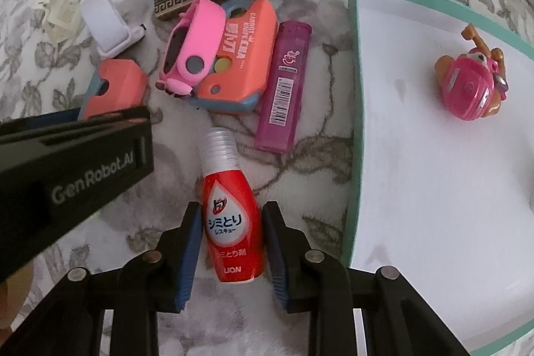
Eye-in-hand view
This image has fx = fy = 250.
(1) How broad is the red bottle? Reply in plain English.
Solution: 2.4 cm, roughly.
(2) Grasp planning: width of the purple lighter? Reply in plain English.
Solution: I'd put it at 1.9 cm.
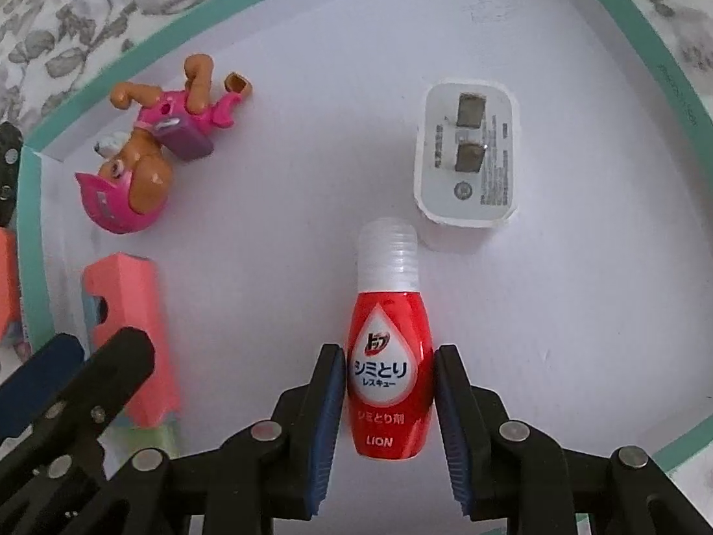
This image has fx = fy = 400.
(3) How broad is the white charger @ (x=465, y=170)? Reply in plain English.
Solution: 2.6 cm, roughly.
